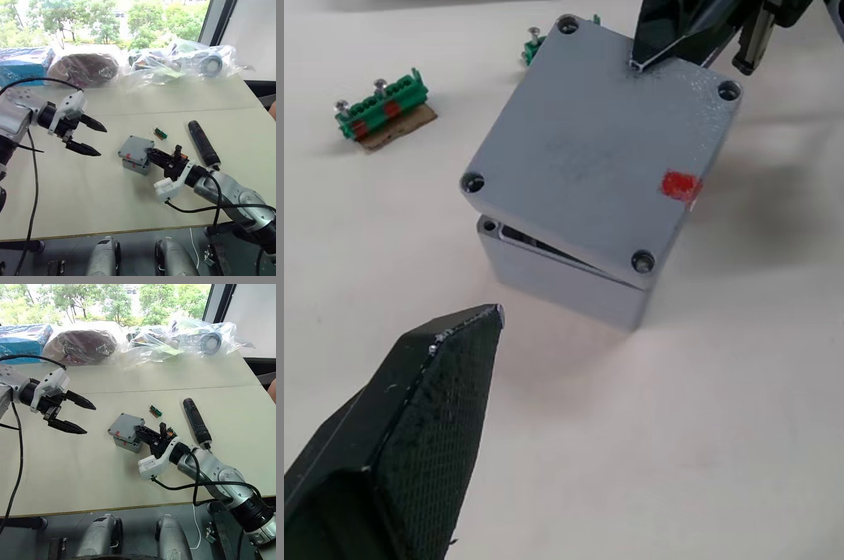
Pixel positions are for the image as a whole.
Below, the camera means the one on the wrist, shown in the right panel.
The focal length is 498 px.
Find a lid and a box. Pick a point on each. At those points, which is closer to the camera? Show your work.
Lid: pixel (600, 145), depth ≈ 16.9 cm
Box: pixel (559, 279), depth ≈ 19.4 cm
Comparison: 16.9 < 19.4
Answer: lid
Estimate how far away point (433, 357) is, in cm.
7.1
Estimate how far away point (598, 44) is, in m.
0.182
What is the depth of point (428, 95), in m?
0.276
